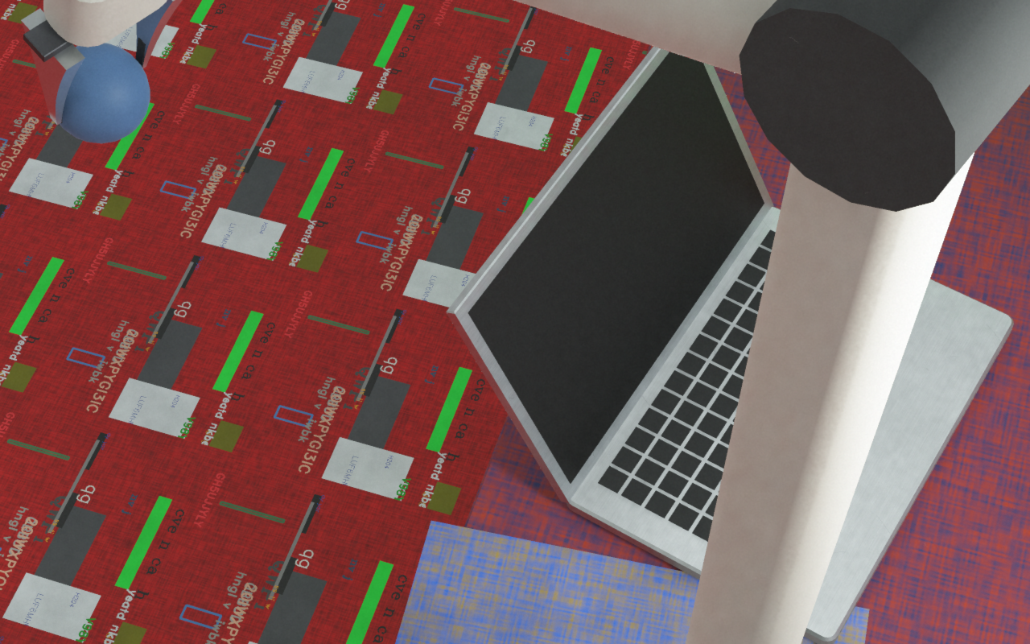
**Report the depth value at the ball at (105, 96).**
0.99 m

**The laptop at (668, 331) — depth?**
1.33 m

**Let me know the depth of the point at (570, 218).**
1.23 m

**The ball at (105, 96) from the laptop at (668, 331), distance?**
0.50 m

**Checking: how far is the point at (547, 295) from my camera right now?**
1.22 m

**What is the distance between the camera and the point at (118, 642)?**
2.09 m

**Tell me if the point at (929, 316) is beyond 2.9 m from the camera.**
No

